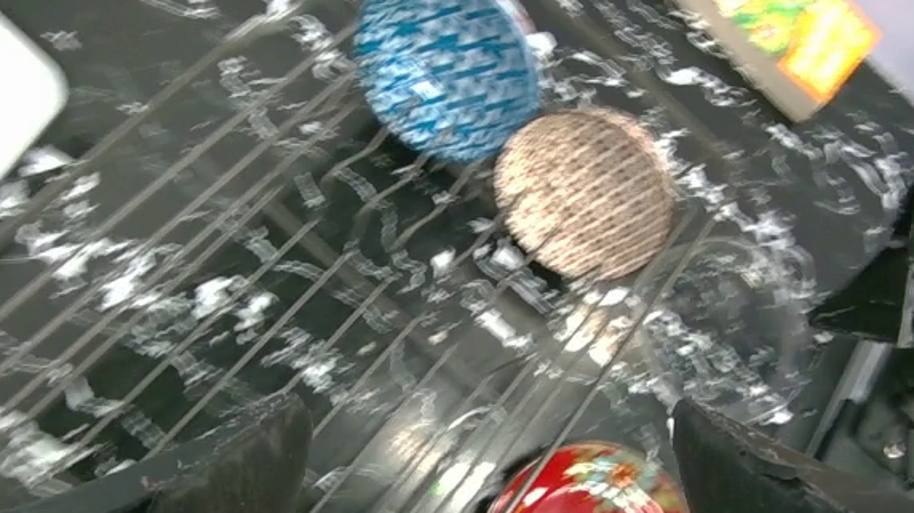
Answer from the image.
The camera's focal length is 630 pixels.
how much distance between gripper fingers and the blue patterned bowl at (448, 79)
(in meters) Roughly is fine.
~0.29 m.
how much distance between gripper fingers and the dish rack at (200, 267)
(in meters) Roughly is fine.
~0.32 m.
